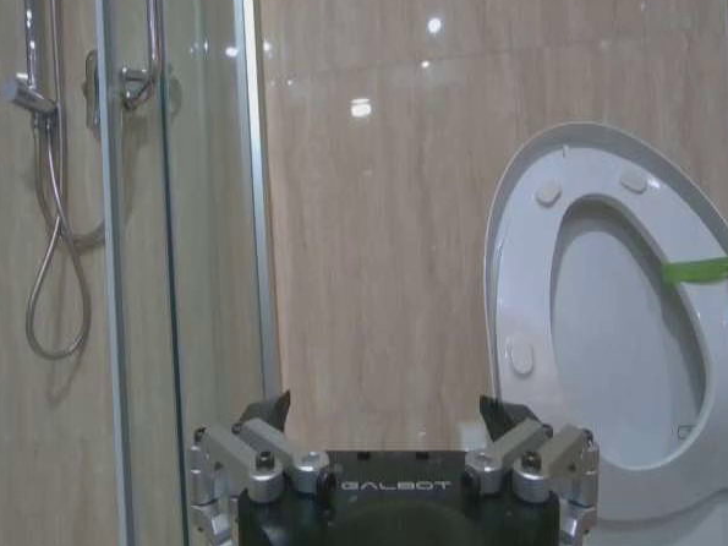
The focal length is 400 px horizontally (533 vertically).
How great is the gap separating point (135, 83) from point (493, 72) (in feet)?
2.340

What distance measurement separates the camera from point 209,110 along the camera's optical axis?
0.677m

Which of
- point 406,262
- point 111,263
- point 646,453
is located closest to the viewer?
point 111,263

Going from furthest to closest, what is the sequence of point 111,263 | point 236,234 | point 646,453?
point 236,234, point 646,453, point 111,263

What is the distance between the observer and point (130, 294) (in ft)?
1.444

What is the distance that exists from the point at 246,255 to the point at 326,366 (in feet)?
0.759

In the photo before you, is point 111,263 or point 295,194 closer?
point 111,263

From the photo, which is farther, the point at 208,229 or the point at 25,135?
the point at 25,135

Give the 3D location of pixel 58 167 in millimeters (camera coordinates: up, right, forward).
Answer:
(169, -652, 856)

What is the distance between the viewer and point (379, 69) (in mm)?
894

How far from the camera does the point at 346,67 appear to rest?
896 mm

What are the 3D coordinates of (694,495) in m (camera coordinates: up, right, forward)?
(-0.209, 0.414, 0.491)

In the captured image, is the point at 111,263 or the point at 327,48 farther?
the point at 327,48

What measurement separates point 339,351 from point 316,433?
0.132 meters

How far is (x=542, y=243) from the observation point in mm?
598

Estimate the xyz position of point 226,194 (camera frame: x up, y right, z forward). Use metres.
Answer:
(0.106, -0.246, 0.717)

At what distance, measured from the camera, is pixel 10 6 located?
898 mm

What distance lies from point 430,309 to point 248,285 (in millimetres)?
369

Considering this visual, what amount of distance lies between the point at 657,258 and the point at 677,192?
0.084 metres

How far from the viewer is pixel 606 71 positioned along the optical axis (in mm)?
889

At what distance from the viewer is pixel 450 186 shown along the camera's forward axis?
869 mm

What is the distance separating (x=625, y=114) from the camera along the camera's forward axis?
886mm

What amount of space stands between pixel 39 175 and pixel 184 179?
548mm
